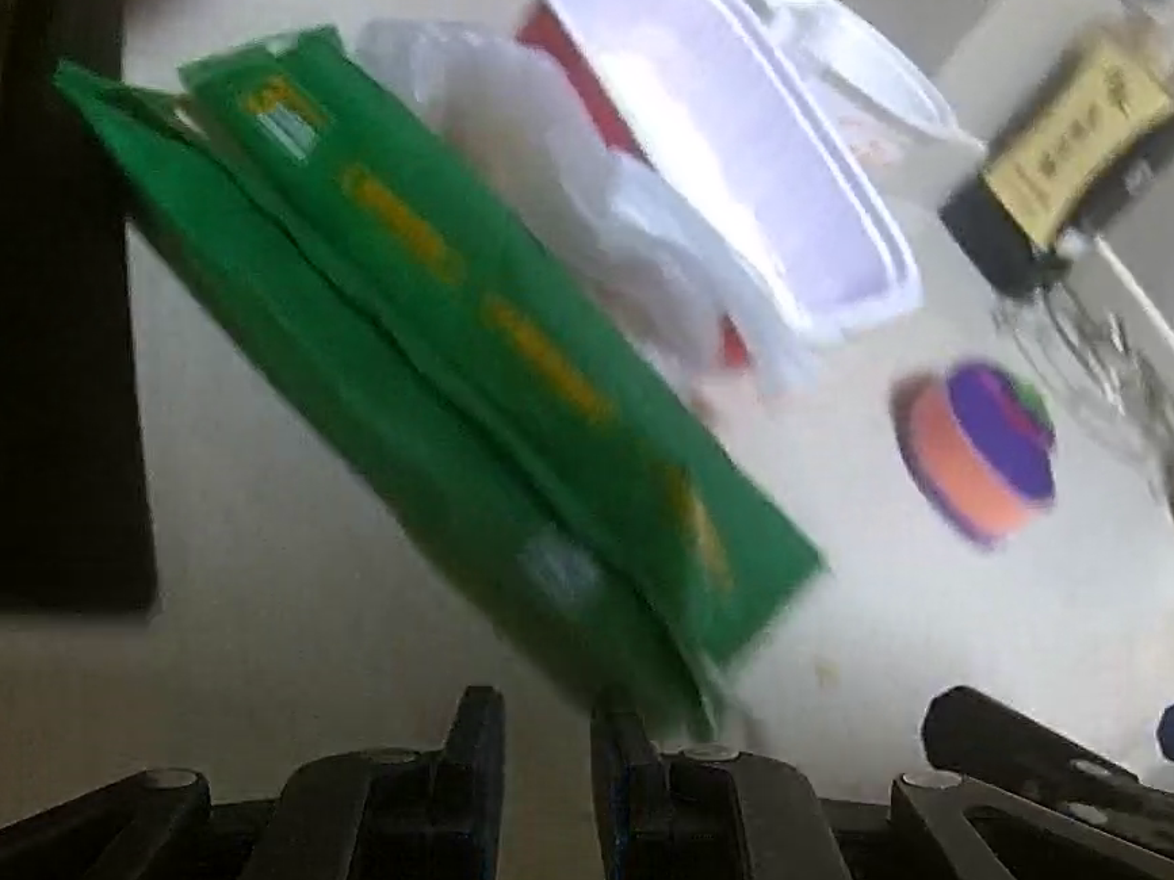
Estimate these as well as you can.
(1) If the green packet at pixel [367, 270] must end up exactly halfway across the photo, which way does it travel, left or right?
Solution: right
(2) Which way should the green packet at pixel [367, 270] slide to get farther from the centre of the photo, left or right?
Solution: left
